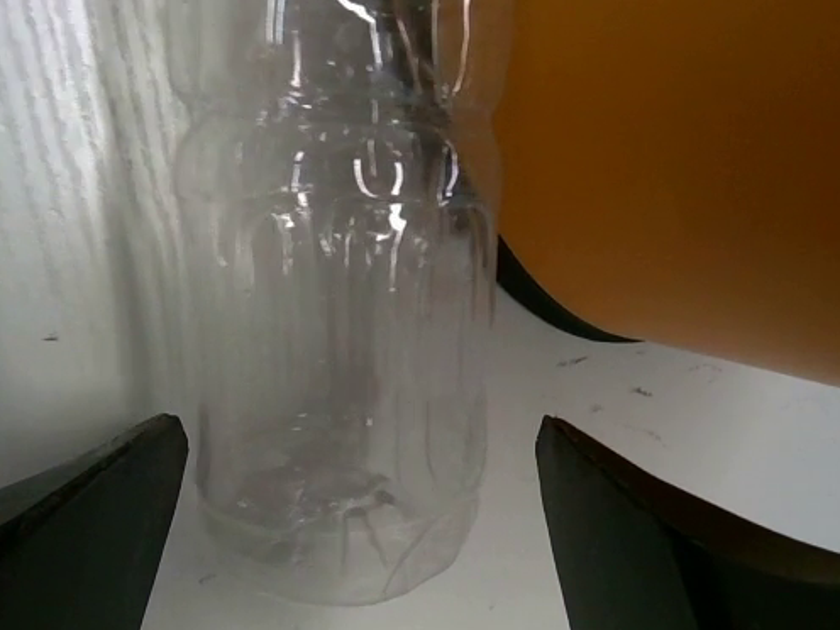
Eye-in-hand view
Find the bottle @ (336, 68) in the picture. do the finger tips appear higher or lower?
lower

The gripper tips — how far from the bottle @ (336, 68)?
8.5 centimeters

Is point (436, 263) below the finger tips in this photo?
no

